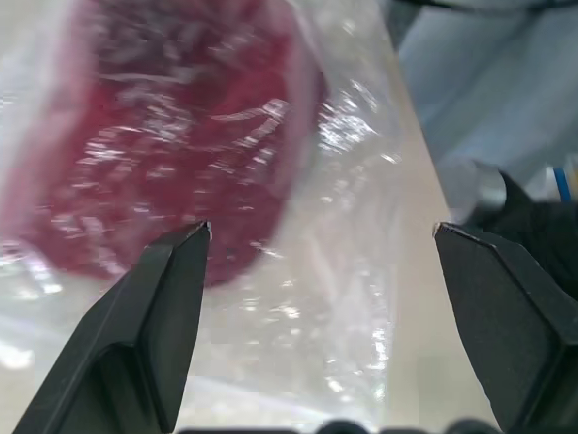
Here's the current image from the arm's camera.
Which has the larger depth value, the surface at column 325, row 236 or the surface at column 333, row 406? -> The surface at column 325, row 236.
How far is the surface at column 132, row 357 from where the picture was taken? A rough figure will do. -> 6 cm.
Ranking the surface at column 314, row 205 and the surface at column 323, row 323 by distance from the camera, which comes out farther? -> The surface at column 314, row 205.
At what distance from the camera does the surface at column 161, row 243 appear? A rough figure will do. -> 8 cm.
